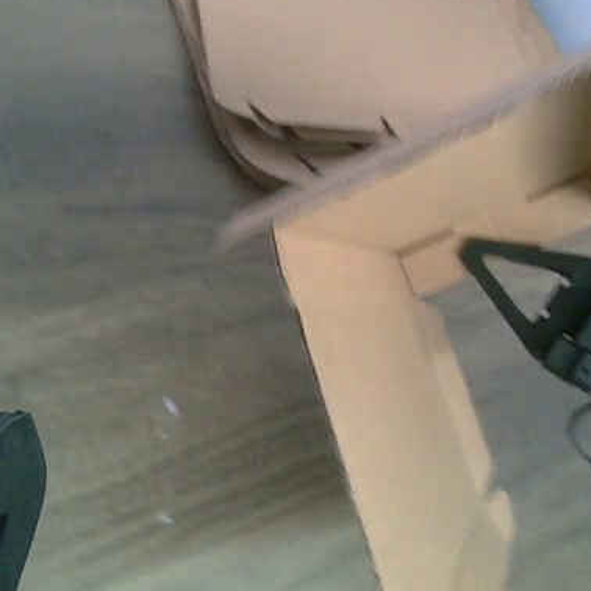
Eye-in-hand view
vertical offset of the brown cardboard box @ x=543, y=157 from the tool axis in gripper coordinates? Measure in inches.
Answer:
Down by 1.2 inches.
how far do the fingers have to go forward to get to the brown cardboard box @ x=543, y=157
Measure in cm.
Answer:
Roughly 22.7 centimeters.
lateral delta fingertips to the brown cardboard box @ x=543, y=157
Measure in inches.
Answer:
Right by 4.5 inches.
